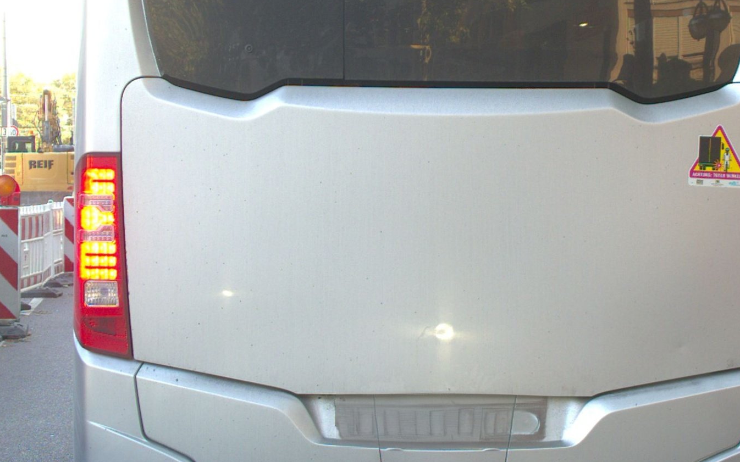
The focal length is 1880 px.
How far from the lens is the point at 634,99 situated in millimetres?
6239

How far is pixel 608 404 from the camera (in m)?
6.23

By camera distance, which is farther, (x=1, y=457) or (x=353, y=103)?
(x=1, y=457)

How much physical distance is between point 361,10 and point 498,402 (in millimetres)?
1369

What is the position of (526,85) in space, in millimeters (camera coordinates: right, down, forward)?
(514, -475, 6194)

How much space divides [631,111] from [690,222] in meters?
0.41

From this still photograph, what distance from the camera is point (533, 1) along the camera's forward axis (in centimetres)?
619

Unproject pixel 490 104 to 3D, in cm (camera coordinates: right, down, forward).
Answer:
(39, -41, 619)

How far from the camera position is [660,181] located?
6196 mm

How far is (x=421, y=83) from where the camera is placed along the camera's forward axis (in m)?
6.19

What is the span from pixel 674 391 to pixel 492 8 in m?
1.39

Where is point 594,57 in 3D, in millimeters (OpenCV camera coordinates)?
(740, -566, 6202)

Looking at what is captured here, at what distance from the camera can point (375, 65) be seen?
244 inches

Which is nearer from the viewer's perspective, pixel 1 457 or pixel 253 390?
pixel 253 390

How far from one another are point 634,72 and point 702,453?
1274 mm

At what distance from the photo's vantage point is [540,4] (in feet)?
20.3

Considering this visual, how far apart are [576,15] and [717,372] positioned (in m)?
1.26

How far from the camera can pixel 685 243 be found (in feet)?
20.4

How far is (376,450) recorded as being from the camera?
6247mm

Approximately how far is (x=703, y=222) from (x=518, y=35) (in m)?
0.87
